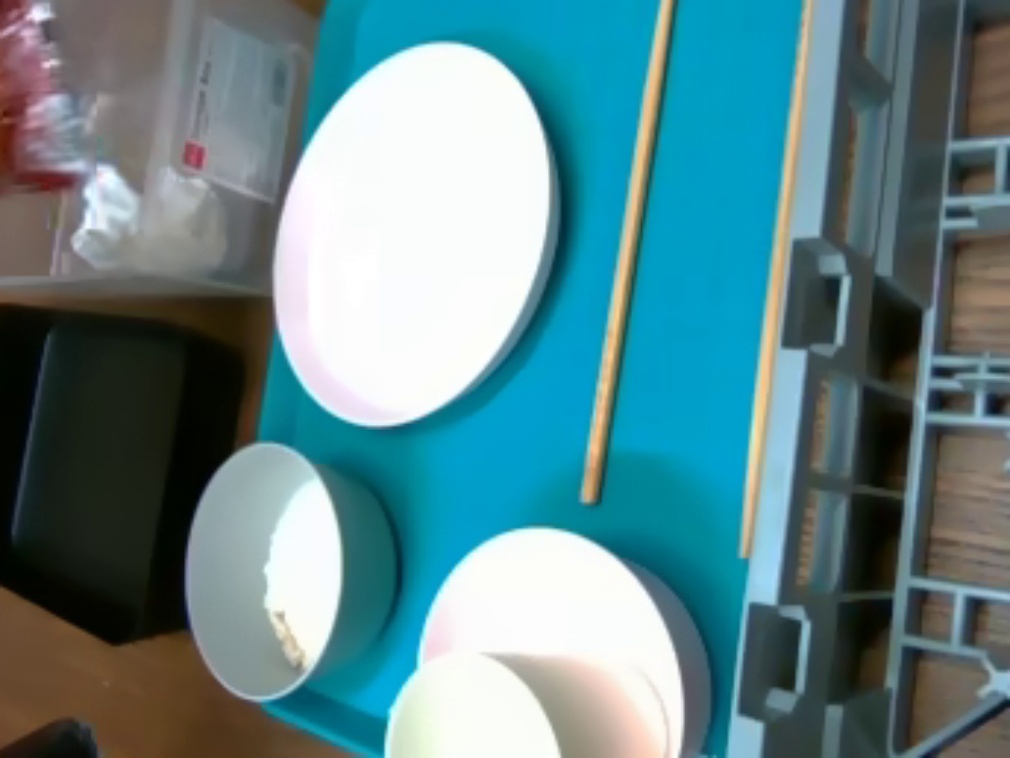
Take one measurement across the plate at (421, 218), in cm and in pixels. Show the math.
Real size ≈ 18.0 cm
Edges: (415, 48), (415, 418)
Apparent size = 418 - 48 = 370 px
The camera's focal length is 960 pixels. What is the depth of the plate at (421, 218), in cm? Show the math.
Distance = focal length · real size / apparent size = 960 · 18.0 / 370 = 46.7 cm
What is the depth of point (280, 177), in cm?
52.3
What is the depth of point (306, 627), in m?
0.480
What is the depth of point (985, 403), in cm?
29.9
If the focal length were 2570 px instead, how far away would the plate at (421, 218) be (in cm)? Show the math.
Distance = focal length · real size / apparent size = 2570 · 18.0 / 370 = 125.0 cm
